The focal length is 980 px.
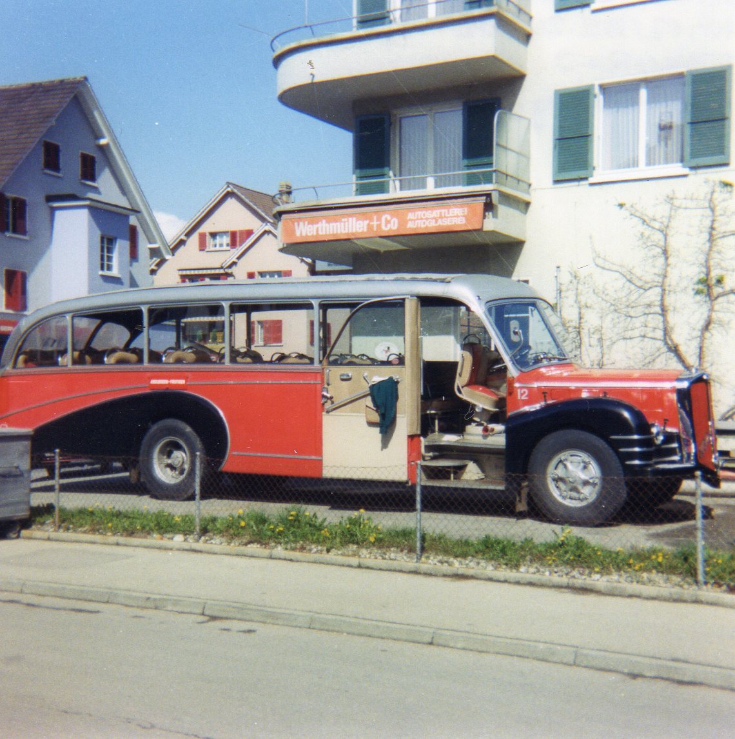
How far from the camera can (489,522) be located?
11.0m

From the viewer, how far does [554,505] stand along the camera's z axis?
10.5 metres

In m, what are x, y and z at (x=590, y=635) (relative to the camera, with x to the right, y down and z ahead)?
(1.53, 1.83, 6.72)

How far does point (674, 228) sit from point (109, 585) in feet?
39.9

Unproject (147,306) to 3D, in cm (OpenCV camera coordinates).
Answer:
(-306, -88, 1355)

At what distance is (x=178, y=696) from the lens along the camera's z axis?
220 inches

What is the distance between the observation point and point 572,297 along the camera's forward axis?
18.2m

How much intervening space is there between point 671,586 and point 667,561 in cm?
36

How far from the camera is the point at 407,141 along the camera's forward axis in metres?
20.0

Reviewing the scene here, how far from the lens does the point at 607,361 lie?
1781cm

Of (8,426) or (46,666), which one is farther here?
(8,426)

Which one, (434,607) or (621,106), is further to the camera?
(621,106)

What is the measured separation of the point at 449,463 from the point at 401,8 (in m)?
10.4

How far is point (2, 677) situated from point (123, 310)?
8364 mm

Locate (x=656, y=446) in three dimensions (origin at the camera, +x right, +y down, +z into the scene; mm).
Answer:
(2991, 800, 10102)

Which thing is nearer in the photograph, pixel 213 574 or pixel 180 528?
pixel 213 574

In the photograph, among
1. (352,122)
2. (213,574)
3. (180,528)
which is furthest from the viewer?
(352,122)

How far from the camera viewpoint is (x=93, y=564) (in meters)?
9.23

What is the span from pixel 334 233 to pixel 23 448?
877cm

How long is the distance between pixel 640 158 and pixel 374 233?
4944 millimetres

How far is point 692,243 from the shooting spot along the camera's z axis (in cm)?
1670

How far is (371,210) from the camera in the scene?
59.2 ft

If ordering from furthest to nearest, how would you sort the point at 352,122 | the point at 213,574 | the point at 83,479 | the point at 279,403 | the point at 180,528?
the point at 352,122, the point at 83,479, the point at 279,403, the point at 180,528, the point at 213,574
